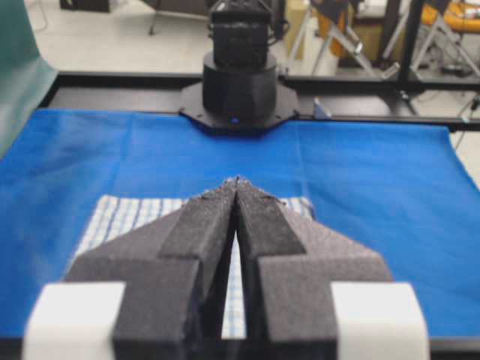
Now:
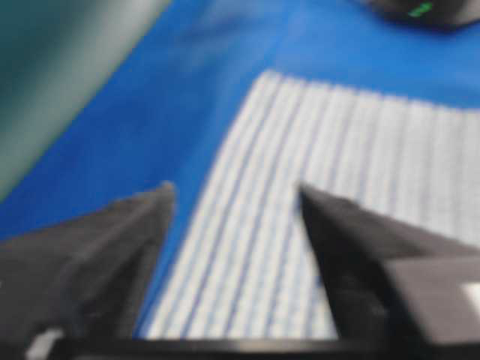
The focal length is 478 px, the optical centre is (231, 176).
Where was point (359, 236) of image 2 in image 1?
on the gripper
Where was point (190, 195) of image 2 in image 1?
hidden
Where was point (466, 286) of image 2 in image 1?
moved
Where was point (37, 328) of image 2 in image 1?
on the gripper
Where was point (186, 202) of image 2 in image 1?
hidden
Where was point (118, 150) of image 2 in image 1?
out of view
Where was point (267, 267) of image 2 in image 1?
out of view
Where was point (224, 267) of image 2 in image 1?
out of view
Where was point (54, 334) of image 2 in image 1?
on the gripper
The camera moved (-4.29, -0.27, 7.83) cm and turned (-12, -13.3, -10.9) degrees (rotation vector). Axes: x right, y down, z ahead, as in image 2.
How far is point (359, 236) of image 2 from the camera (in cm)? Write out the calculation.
Same point in image 1: it moves with the camera, so can't triangulate
Depth ≈ 10.7 cm
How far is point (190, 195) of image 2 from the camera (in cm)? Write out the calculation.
Same point in image 1: hidden, so can't triangulate
Depth ≈ 41.4 cm
